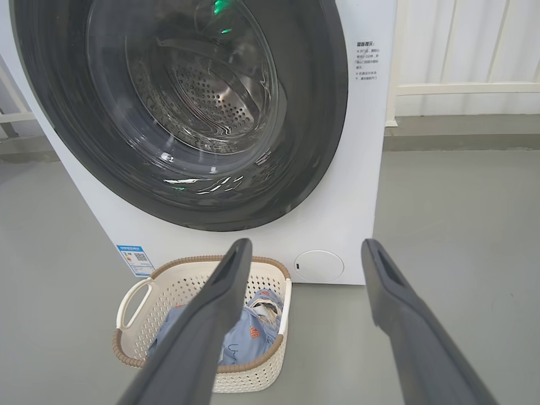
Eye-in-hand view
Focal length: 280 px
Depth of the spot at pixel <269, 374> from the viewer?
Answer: 419 mm.
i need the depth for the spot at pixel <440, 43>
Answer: 996 mm.
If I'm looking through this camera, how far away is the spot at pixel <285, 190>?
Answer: 426 mm.
